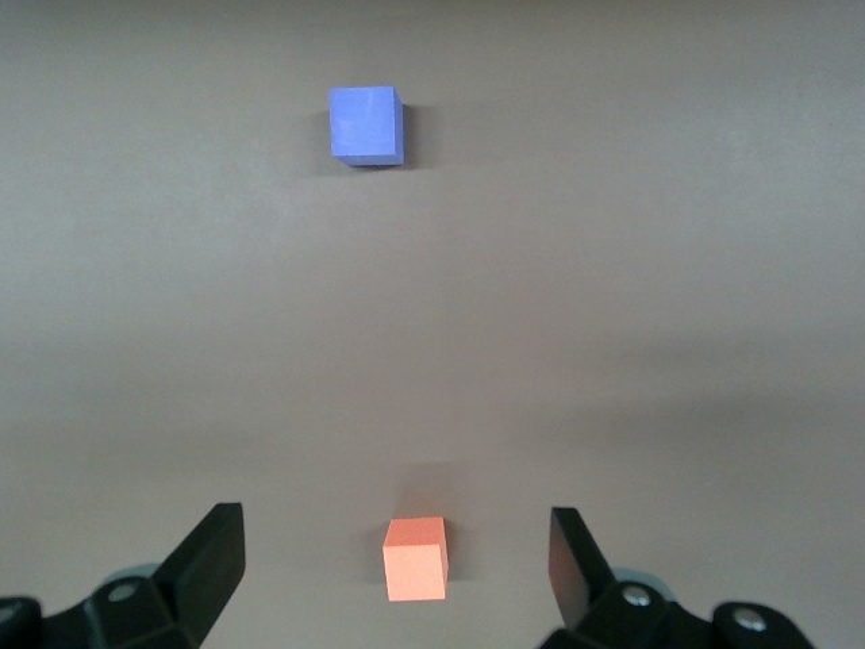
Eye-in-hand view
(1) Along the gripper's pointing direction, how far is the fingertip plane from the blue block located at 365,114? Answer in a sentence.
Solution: Counting only the direction the gripper points, the blue block located at 365,114 is ahead of the jaw tips by 33.7cm.
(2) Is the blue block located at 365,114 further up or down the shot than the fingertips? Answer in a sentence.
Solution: The blue block located at 365,114 is further up in the shot.
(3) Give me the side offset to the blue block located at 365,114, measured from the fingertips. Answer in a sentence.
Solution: Lining my fingers up with the blue block located at 365,114 takes a sideways move of 5.0cm left.
